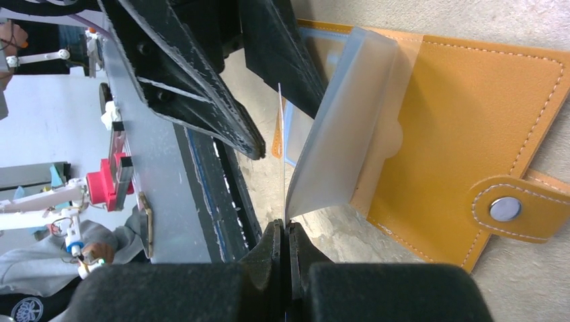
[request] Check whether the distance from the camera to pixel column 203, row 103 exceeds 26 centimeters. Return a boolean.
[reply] False
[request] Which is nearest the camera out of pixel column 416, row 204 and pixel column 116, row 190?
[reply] Pixel column 416, row 204
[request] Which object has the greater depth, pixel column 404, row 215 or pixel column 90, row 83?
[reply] Pixel column 90, row 83
